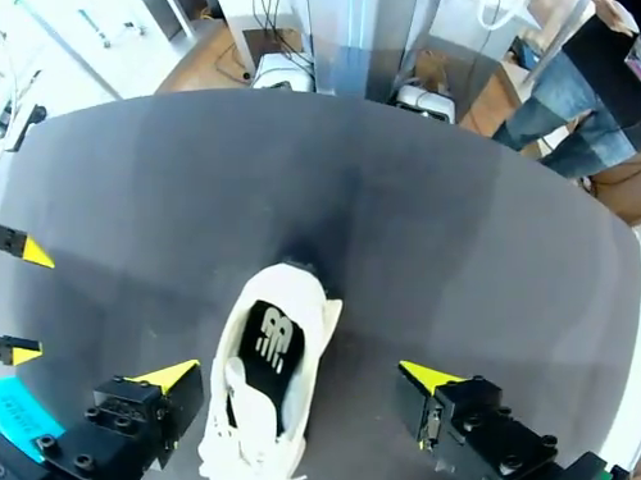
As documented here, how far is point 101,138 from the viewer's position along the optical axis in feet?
1.134

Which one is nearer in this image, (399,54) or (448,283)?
(448,283)

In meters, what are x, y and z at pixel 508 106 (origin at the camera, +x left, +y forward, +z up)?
(-1.152, 1.210, 0.834)

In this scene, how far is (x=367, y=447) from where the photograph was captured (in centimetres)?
24.1

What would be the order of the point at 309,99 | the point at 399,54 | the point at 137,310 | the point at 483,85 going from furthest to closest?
the point at 483,85, the point at 399,54, the point at 309,99, the point at 137,310

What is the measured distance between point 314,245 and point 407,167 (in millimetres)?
148

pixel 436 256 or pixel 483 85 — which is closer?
pixel 436 256

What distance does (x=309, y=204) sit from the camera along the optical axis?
0.303 metres

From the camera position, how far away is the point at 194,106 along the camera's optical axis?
34.3 centimetres

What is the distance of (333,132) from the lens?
1.059 feet

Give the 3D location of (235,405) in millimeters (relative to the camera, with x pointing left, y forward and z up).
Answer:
(64, 174, -127)

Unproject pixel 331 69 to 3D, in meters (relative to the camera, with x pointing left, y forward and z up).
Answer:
(-0.036, 0.599, 0.440)

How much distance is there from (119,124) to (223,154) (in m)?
0.245

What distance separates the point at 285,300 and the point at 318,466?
235 mm

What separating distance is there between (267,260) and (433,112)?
83.7 centimetres

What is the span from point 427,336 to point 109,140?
0.563 m

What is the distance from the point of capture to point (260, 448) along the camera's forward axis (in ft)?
0.545

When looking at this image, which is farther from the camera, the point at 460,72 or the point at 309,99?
the point at 460,72

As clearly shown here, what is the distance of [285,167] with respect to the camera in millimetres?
314

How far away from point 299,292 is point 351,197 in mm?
157

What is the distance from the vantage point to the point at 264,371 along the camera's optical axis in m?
0.230

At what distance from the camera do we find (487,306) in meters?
0.273

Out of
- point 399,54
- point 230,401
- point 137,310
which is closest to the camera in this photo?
point 230,401
